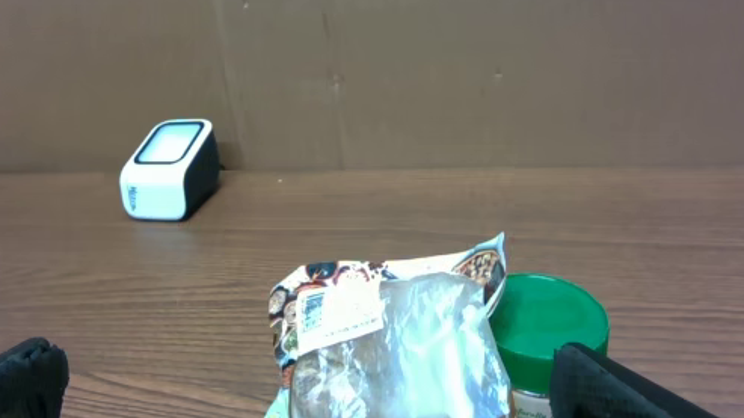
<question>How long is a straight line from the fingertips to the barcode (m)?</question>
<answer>0.171</answer>
